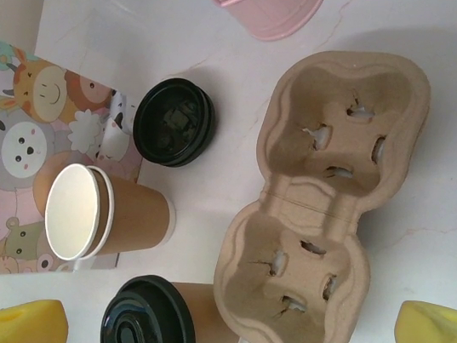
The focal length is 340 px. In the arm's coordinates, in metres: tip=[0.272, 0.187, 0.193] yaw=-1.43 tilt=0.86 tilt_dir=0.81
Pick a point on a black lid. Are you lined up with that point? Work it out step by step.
Black lid: at (147, 336)
Spot straight below the gripper: (358, 286)
Error right in the picture: about -0.125 m
Error up in the picture: about -0.036 m
Picture right, in the arm's axes = (cos(yaw), sin(yaw)) = (cos(-1.43), sin(-1.43)) = (0.140, -0.990)
Picture up, in the arm's axes = (-sin(yaw), cos(yaw)) = (0.990, 0.140)
Move = error right * picture right + error up * picture up = -0.125 * (0.140, -0.990) + (-0.036) * (0.990, 0.140) = (-0.053, 0.119) m
Goal = tip + move = (0.272, 0.187) + (-0.053, 0.119) = (0.219, 0.306) m
Length of the move = sqrt((-0.053)^2 + 0.119^2) = 0.130 m
Lined up (within 0.02 m)? 0.130 >= 0.02, so no
